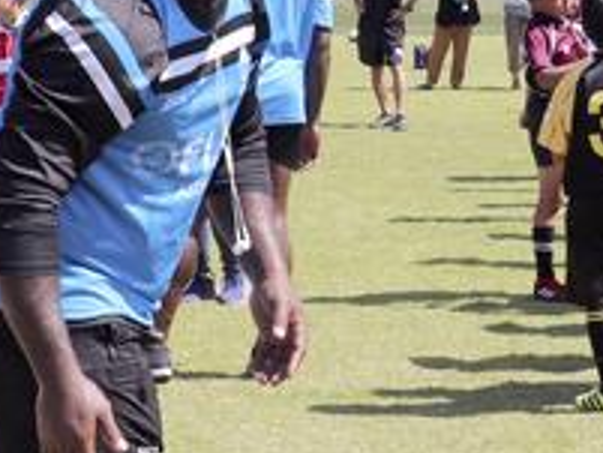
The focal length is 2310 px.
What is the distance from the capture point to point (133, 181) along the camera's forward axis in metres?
4.98

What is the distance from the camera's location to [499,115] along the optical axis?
2641 centimetres

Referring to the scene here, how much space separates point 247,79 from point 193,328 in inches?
300

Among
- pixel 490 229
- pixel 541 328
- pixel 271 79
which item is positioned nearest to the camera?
pixel 271 79

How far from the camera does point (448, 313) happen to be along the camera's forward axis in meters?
13.5

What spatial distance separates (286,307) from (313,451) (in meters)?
4.41

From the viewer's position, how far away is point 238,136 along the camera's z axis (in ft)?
18.5

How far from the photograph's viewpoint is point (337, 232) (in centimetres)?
1690

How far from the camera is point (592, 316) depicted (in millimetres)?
10350

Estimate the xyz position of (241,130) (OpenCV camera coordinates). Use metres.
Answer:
(-0.14, -0.23, 5.66)

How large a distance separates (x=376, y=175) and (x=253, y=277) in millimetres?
14962

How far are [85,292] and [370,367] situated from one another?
691 centimetres

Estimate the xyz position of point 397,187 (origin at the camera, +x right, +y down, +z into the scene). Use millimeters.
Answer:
(813, -332, 19619)

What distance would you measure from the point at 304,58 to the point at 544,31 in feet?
16.4

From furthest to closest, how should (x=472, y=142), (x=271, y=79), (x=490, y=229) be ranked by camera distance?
(x=472, y=142) → (x=490, y=229) → (x=271, y=79)

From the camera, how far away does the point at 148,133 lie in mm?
4932

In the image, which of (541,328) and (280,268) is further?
(541,328)

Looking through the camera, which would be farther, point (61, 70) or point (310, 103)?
point (310, 103)

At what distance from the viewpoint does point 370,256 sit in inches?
618

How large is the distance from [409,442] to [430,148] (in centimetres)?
1284

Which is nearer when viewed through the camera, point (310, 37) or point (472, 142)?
point (310, 37)

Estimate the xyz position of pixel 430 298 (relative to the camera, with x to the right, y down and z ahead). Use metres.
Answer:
(0.78, 0.44, 14.04)

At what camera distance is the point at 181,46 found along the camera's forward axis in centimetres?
491
